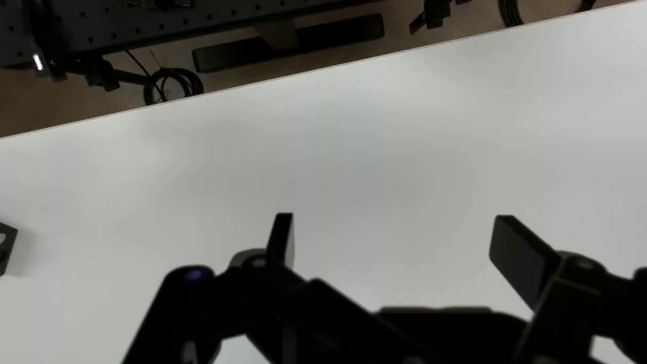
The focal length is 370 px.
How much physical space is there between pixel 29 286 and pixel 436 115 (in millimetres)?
659

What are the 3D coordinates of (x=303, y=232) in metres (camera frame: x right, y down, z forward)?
(-0.033, 0.073, 0.550)

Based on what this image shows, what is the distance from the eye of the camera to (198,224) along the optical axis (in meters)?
0.55

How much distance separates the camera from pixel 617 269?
56.9 centimetres

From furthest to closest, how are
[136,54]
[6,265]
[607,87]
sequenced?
[136,54]
[6,265]
[607,87]

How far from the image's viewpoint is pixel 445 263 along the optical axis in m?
0.56

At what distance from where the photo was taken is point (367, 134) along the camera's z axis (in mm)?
519

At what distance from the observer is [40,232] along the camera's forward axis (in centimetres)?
54.7

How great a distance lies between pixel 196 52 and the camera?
117.1 cm

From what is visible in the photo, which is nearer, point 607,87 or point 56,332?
point 607,87

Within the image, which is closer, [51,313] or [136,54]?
[51,313]

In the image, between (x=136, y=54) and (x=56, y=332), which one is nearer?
(x=56, y=332)

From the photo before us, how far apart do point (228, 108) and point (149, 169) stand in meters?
0.14

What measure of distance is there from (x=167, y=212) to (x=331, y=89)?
0.969 ft

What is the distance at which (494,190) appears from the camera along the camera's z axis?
538 millimetres

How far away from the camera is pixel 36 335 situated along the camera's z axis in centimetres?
58.7

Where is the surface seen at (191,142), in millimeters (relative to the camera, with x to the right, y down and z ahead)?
(-187, -57, 518)

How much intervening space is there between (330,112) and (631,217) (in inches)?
18.51

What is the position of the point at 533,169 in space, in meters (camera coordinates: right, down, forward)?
(0.297, -0.021, 0.532)

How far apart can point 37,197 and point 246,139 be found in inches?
12.44

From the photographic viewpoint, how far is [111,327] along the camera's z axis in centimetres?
58.4

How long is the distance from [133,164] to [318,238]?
0.28m

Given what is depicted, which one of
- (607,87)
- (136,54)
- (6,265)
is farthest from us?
(136,54)
